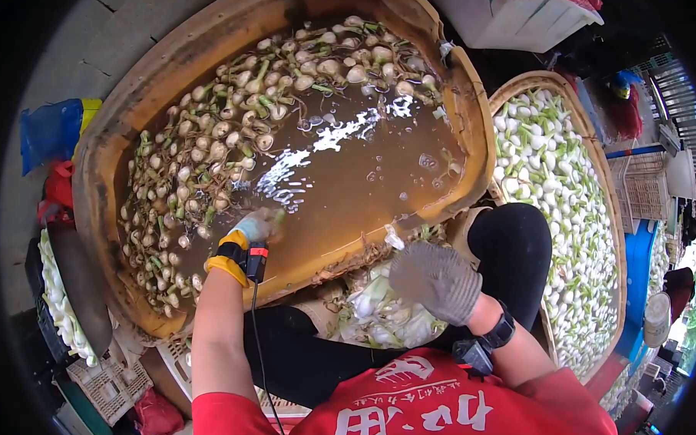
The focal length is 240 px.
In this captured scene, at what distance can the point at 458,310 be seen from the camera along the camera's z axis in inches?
9.03

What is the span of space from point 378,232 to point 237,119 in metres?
0.47

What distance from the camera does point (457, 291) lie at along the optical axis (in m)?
0.23

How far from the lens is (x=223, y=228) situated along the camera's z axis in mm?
550

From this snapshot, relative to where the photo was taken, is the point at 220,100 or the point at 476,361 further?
the point at 220,100

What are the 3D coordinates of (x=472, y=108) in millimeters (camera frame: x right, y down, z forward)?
(281, -254, 446)

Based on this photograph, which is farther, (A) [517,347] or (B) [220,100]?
(B) [220,100]

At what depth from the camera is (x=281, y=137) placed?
0.54 meters

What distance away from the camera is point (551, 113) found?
19.35 inches

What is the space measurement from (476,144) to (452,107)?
110mm

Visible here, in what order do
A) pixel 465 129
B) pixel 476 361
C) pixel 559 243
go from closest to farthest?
1. pixel 476 361
2. pixel 465 129
3. pixel 559 243

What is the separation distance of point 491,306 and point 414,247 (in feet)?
0.41

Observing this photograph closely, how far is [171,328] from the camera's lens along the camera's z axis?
1.724 feet

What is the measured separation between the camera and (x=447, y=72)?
0.47 m

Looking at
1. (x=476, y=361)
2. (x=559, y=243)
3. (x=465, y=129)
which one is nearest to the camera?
(x=476, y=361)

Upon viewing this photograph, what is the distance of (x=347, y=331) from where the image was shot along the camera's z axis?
0.66 meters

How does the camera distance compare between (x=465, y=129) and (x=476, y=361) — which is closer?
(x=476, y=361)

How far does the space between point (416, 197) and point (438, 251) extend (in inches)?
11.29

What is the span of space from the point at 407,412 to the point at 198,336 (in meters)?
0.27

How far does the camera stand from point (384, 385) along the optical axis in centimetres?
23.6

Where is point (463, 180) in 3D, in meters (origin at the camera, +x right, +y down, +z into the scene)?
(0.275, -0.092, 0.516)

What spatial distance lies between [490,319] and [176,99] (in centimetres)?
91.8

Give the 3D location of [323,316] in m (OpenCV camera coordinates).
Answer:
(-0.063, 0.246, 0.555)
